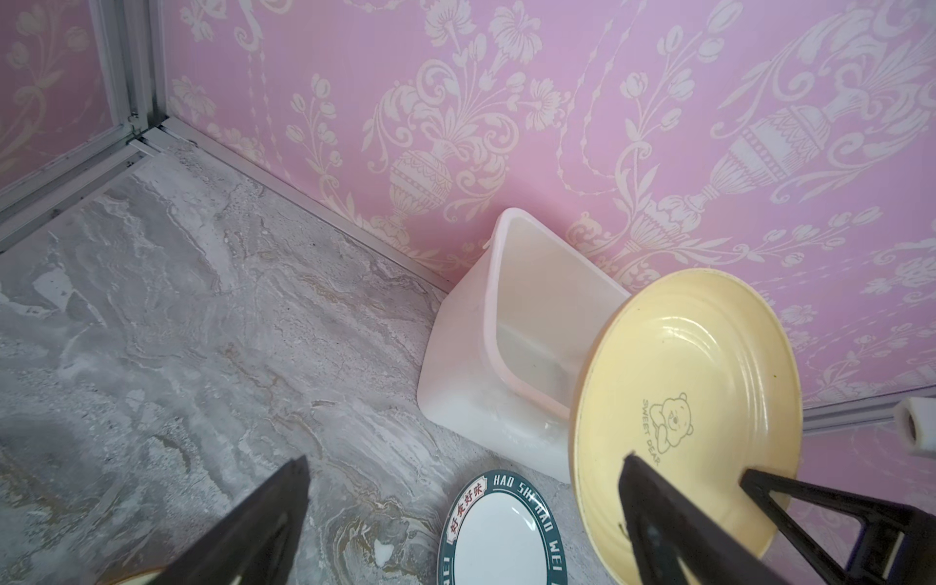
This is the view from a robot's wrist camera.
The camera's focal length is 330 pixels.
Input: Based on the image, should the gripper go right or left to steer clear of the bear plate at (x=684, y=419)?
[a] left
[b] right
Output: a
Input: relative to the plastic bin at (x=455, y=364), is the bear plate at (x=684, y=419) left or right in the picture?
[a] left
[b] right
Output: b
